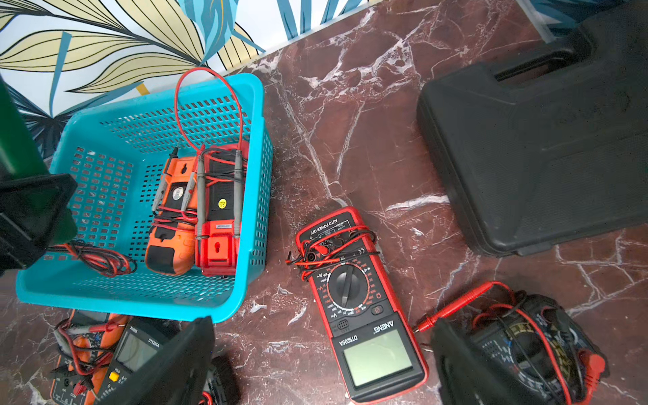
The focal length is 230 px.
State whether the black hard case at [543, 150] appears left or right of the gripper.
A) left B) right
B) right
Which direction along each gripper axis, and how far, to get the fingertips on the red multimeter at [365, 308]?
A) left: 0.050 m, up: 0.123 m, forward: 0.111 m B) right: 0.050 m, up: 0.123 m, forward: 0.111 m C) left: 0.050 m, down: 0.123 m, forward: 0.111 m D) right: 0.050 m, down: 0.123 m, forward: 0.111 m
D) right: 0.050 m, down: 0.123 m, forward: 0.111 m
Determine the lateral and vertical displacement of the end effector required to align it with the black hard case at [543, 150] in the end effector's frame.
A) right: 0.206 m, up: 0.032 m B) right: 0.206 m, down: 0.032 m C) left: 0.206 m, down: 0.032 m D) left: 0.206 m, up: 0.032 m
A) right: 0.206 m, up: 0.032 m
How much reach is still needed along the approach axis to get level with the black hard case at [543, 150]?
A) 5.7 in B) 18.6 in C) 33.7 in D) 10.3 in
A) 5.7 in
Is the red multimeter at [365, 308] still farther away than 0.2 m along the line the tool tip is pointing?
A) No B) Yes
A) No
